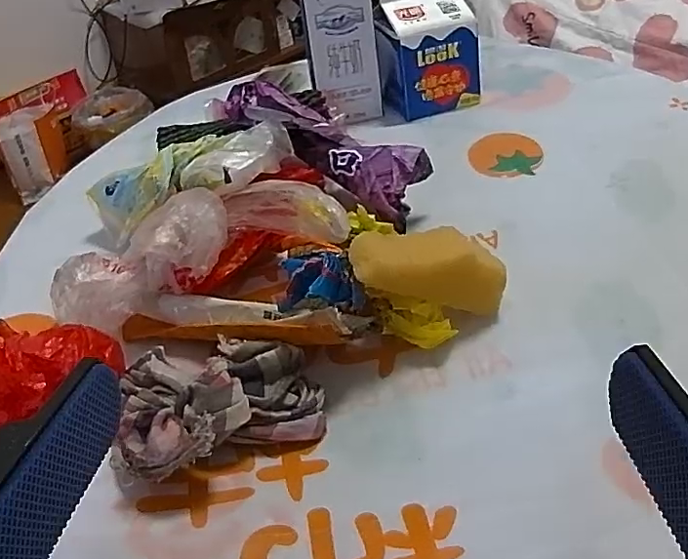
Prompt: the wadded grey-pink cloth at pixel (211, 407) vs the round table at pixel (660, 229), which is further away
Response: round table

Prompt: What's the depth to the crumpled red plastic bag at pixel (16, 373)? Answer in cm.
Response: 24.3

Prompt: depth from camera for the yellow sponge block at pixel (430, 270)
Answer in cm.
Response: 27.5

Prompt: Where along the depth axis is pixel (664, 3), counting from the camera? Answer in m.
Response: 0.833

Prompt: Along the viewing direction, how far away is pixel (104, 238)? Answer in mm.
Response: 399

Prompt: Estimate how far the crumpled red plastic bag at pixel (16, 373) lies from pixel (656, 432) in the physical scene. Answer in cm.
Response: 25.2

